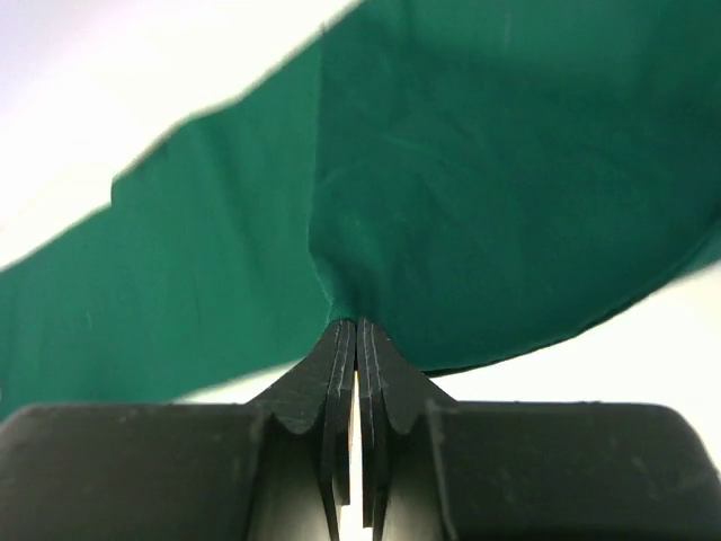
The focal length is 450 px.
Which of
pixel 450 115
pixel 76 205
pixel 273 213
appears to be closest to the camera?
pixel 450 115

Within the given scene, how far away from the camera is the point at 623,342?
29.5cm

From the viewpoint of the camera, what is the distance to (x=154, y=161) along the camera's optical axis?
51.8cm

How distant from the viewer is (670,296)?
0.282 meters

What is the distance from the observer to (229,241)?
0.459m

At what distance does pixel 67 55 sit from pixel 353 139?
35.6cm

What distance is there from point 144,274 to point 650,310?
1.675ft

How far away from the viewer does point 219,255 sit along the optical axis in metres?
0.468

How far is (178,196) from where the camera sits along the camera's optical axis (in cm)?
49.3

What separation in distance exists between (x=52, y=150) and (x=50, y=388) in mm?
342

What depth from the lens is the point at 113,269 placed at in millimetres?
561

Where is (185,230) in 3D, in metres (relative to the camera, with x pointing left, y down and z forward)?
(0.192, -0.043, 0.491)

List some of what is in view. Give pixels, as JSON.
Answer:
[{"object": "green cloth", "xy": [452, 169]}]

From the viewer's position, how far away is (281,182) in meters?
0.438

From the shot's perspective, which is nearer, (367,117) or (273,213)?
(367,117)

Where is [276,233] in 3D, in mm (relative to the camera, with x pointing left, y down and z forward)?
(81, -35, 440)

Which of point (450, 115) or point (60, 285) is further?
point (60, 285)

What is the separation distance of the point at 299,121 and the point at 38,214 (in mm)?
500
